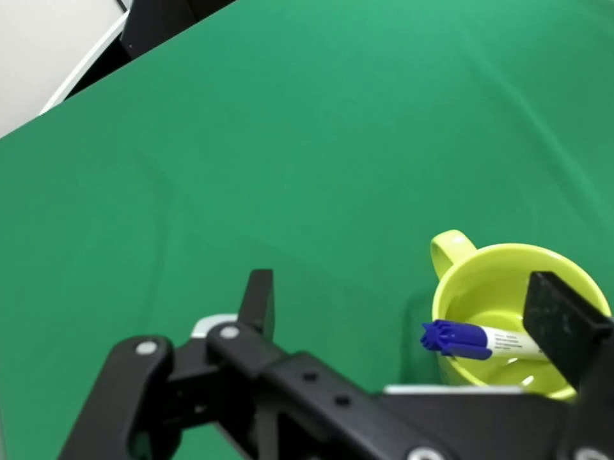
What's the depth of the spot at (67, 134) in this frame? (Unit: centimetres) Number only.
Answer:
58.1
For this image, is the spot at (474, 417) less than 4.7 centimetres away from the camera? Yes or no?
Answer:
no
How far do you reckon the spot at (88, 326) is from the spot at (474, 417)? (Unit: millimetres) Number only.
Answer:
409
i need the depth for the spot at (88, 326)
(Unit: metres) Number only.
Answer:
0.424
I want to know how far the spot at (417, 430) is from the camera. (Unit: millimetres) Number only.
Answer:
75
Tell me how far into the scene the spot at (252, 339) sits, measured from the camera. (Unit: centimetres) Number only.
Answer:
11.3
